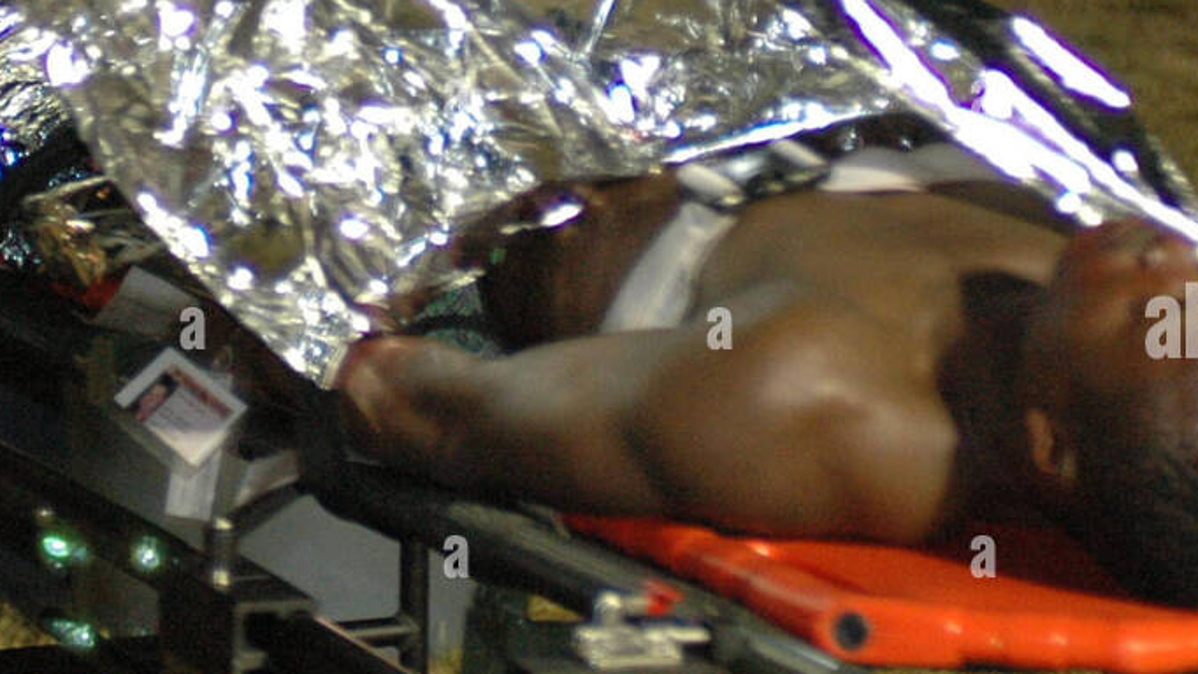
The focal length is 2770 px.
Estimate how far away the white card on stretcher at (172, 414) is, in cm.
282.2
